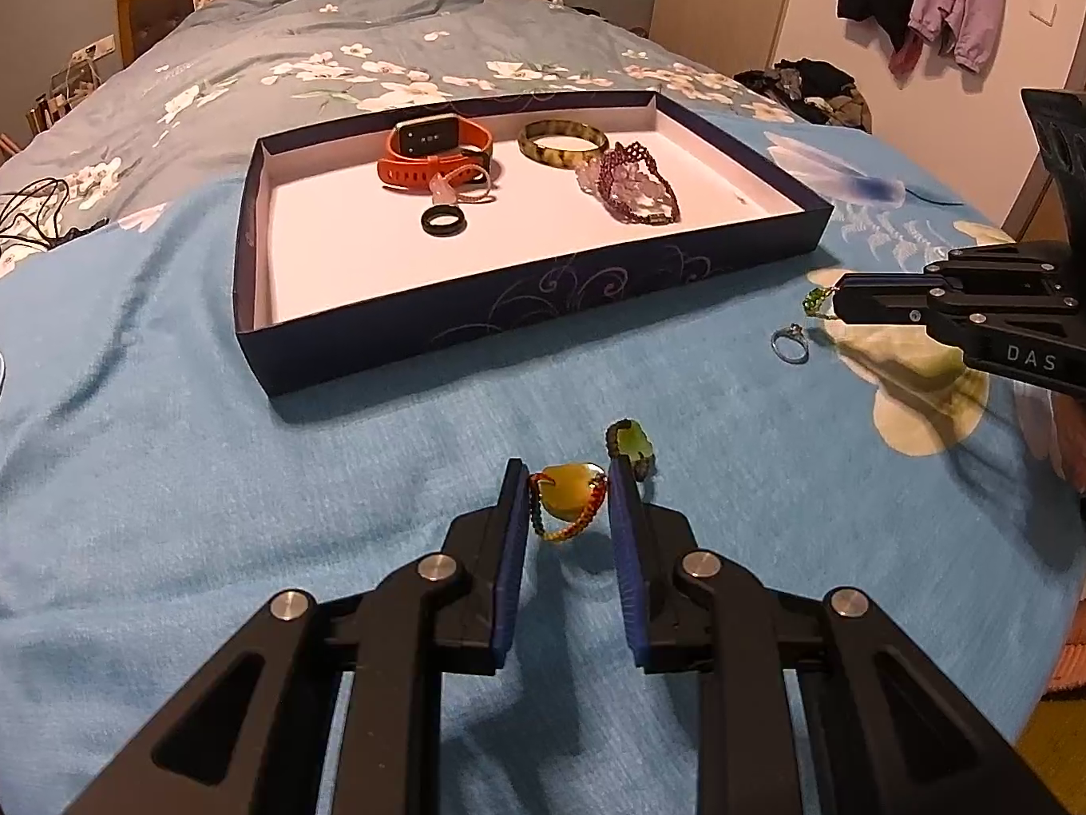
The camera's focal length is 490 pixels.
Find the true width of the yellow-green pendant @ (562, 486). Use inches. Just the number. 0.6
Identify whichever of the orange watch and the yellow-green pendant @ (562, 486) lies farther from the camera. orange watch
